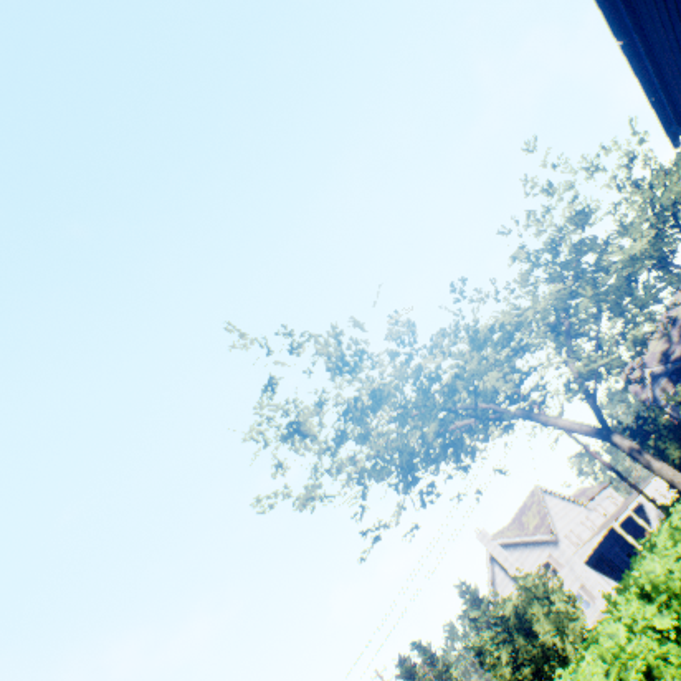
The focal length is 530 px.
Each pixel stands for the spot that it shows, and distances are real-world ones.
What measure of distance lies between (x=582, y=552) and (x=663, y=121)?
46755 mm

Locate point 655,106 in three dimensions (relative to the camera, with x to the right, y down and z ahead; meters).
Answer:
(6.23, -4.61, 9.19)

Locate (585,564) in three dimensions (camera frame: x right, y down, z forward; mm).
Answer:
(22502, 19938, 47514)

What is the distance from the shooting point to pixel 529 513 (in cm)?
5397

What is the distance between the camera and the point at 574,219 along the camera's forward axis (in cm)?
1864

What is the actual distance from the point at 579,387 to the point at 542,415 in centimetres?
214

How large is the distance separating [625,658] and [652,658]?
0.47m

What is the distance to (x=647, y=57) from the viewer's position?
7837 millimetres

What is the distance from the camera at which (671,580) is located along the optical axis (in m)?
9.87

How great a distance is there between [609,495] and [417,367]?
190ft

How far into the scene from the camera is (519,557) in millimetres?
51350

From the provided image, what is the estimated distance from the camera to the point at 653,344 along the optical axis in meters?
48.6

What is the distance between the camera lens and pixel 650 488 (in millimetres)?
55781

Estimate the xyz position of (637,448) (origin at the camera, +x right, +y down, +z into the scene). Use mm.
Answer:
(8798, 3141, 14882)

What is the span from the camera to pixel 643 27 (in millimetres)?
7199

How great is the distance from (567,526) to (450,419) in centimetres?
3957

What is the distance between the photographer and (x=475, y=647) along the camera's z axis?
39232 mm

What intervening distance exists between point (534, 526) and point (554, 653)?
2908cm
